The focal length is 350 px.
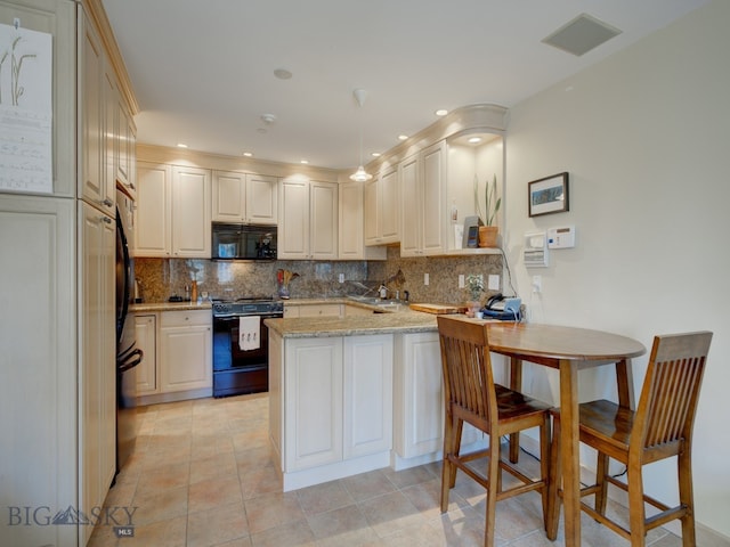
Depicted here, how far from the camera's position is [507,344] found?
1.70 meters

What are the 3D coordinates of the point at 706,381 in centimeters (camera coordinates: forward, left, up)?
(169, -163, -51)

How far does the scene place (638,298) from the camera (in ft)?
6.36

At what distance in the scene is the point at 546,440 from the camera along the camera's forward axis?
1774 mm

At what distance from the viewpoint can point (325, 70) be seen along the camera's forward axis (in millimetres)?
2225

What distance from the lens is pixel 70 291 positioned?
4.67ft

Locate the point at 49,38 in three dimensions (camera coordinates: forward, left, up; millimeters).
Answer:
(1378, 1229, 918)

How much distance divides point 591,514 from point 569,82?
243 centimetres

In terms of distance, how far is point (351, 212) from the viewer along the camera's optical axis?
4.54m

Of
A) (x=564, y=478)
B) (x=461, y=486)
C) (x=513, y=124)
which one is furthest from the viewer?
(x=513, y=124)

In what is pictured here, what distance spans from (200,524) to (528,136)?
3.17m

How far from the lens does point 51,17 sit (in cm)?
139

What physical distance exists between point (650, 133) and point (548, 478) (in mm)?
1880

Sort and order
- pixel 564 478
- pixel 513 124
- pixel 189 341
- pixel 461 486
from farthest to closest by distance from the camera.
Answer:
pixel 189 341
pixel 513 124
pixel 461 486
pixel 564 478

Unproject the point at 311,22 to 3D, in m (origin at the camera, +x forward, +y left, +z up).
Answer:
(1.80, 0.27, 1.28)

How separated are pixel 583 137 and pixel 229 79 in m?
2.31

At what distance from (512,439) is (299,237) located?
3103 millimetres

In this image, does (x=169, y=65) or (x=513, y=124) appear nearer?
(x=169, y=65)

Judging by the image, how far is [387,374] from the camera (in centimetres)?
228

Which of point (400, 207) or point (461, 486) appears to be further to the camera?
point (400, 207)

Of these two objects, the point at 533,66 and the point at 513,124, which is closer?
the point at 533,66

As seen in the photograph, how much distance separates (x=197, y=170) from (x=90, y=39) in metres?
2.34

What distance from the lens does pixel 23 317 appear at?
1361 mm
